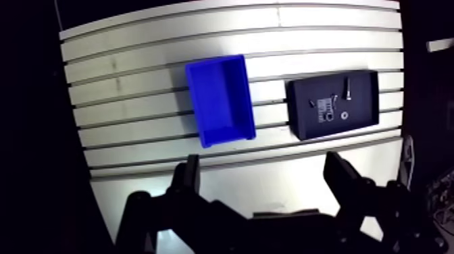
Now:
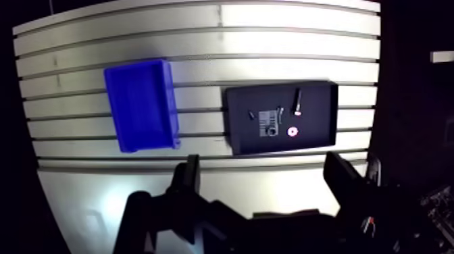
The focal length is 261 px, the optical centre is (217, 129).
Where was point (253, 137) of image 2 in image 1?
[314, 123]
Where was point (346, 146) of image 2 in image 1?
[386, 124]
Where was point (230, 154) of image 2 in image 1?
[295, 141]
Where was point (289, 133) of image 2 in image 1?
[342, 117]
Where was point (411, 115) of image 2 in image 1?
[415, 103]
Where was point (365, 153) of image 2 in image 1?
[399, 130]
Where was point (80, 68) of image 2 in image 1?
[143, 69]
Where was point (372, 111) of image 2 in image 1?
[401, 93]
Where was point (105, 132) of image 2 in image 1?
[172, 132]
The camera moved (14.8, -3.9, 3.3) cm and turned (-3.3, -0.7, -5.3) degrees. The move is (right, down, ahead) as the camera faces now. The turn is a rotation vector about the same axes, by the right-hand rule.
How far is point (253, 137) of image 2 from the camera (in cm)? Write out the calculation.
Same point in image 1: (314, 123)
Lens distortion: too large to triangulate
Depth ≈ 50.0 cm
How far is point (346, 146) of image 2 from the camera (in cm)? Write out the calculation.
Same point in image 1: (386, 124)
Lens distortion: too large to triangulate
Depth ≈ 51.4 cm
